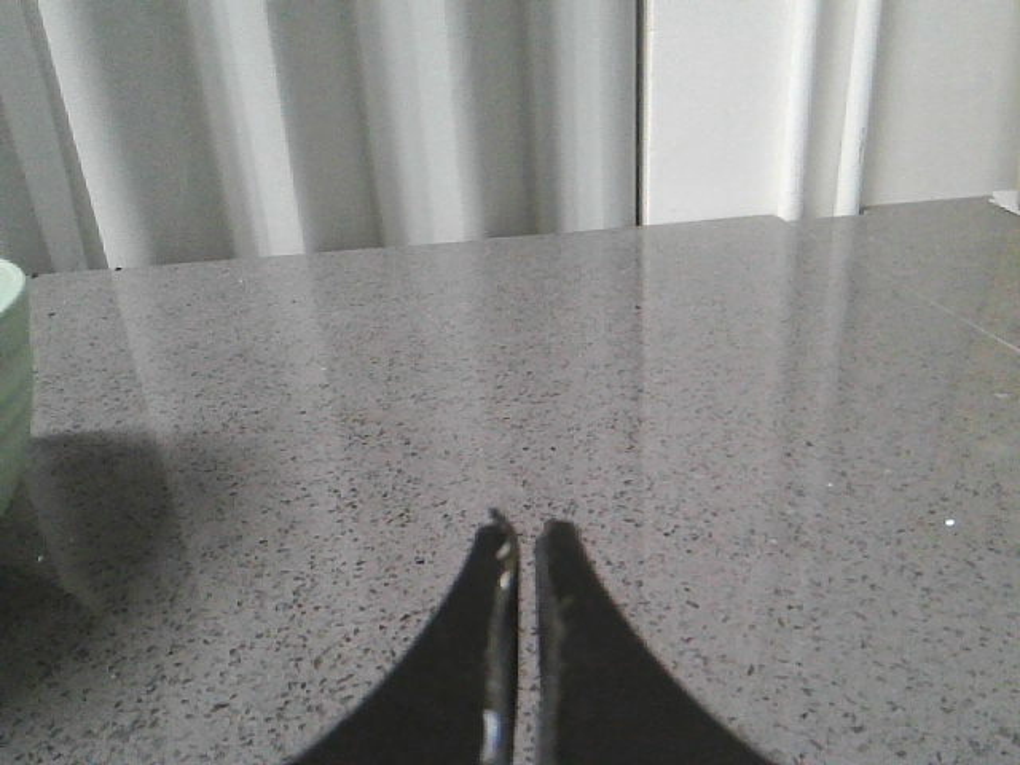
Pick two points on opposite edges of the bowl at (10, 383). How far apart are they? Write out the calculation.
Actual size ≈ 7.5 cm
Edges: (17, 266), (17, 486)
Apparent size = 486 - 266 = 220 px
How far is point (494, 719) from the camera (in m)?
0.068
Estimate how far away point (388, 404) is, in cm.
38.0
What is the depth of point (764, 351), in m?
0.412
